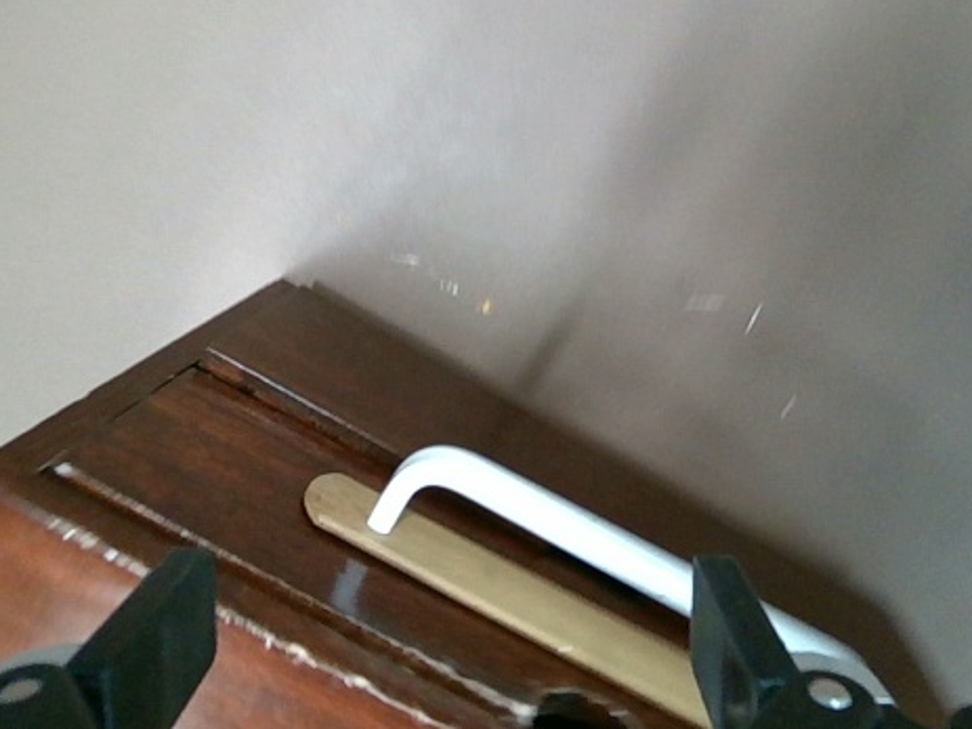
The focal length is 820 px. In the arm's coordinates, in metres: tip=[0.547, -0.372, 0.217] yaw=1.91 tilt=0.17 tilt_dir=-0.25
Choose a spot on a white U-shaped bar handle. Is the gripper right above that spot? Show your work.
White U-shaped bar handle: at (450, 467)
Spot straight below the gripper: (529, 285)
Error right in the image ≈ -0.014 m
Error up in the image ≈ -0.014 m
Image right, in the arm's axes = (cos(yaw), sin(yaw)) = (cos(1.91), sin(1.91)) = (-0.333, 0.943)
Image up, in the arm's axes = (-sin(yaw), cos(yaw)) = (-0.943, -0.333)
Move = error right * image right + error up * image up = -0.014 * (-0.333, 0.943) + (-0.014) * (-0.943, -0.333) = (0.018, -0.009) m
New position = tip + move = (0.547, -0.372) + (0.018, -0.009) = (0.565, -0.381) m
Length of the move = sqrt(0.018^2 + (-0.009)^2) = 0.02012 m
Lined up (within 0.02 m)? 0.02012 >= 0.02, so no
